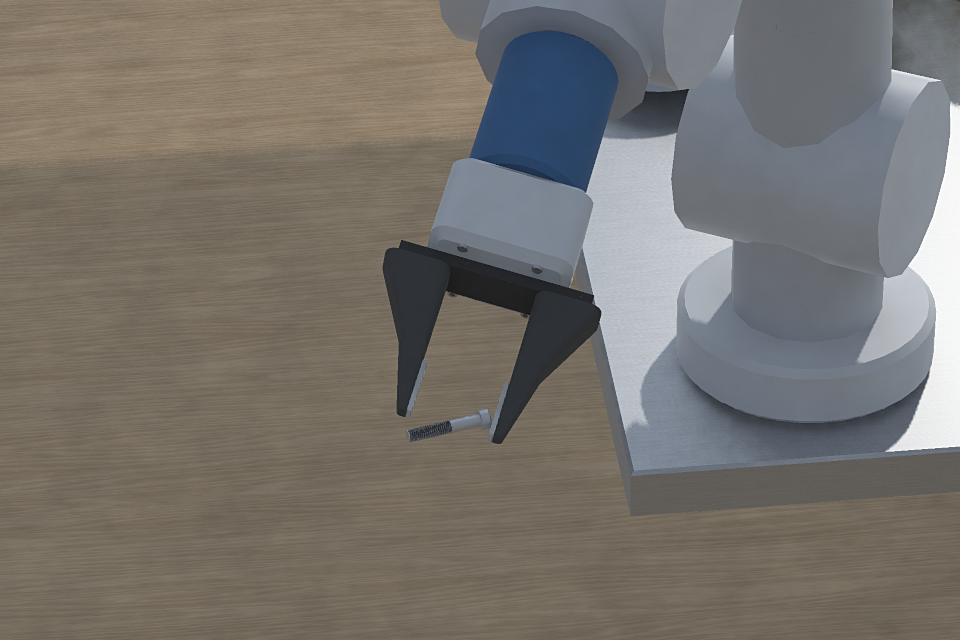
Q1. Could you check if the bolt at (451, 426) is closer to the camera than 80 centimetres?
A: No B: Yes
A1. A

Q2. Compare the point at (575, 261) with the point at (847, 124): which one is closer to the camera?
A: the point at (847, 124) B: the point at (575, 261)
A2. B

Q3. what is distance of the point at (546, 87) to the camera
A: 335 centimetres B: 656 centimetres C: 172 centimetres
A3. C

